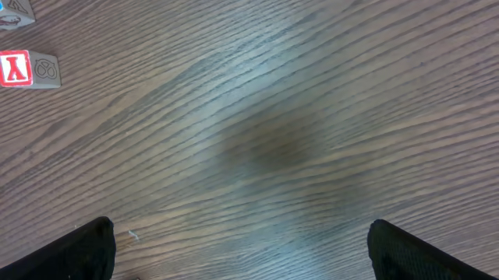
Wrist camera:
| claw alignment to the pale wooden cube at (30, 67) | 19 cm left and 4 cm up. |
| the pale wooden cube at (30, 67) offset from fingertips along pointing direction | 15 cm. |
